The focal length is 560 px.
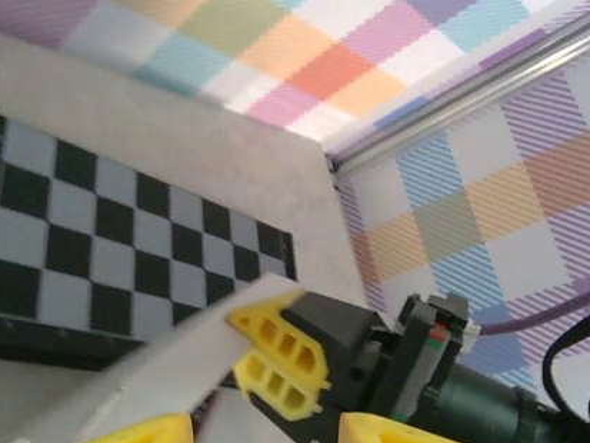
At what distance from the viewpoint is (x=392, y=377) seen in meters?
0.217

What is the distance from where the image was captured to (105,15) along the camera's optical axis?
536 mm

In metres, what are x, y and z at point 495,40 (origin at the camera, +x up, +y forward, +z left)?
(0.237, 0.753, -0.262)

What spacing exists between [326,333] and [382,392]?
33 mm

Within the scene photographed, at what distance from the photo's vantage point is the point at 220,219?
1.898 feet

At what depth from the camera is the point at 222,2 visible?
1.845 ft

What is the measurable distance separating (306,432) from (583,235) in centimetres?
62.1

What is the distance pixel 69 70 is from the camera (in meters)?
0.551

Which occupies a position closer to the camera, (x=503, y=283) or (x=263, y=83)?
(x=263, y=83)

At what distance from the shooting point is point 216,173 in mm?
667

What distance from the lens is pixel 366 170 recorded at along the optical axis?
3.098 ft

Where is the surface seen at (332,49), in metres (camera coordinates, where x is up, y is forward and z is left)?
(0.206, 0.679, -0.044)

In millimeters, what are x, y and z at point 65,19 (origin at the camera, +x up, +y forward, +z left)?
(194, 526, 220)

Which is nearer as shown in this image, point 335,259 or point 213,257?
point 213,257

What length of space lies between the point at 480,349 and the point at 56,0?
0.676 m

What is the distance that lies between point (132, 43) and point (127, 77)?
0.149ft

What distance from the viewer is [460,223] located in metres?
0.837

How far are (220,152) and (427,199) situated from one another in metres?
0.351

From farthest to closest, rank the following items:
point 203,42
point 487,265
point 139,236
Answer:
1. point 487,265
2. point 203,42
3. point 139,236

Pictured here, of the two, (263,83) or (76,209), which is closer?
(76,209)

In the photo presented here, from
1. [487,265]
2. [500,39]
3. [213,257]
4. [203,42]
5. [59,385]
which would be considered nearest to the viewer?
[59,385]

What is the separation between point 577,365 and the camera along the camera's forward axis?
2.357 ft

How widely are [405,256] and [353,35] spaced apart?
0.363 metres
